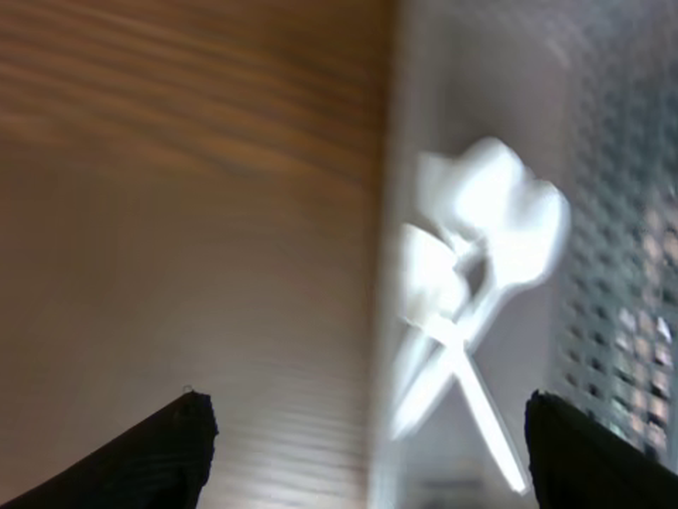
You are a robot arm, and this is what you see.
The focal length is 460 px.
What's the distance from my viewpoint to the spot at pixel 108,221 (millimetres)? 248 millimetres or so.
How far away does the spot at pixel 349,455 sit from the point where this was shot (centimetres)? 26.1 centimetres.
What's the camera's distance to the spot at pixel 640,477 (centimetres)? Its depth is about 5.8 centimetres.
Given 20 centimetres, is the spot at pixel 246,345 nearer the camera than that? no
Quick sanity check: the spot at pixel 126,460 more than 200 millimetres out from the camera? no
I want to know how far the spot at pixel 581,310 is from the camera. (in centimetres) 25.4 centimetres or so.
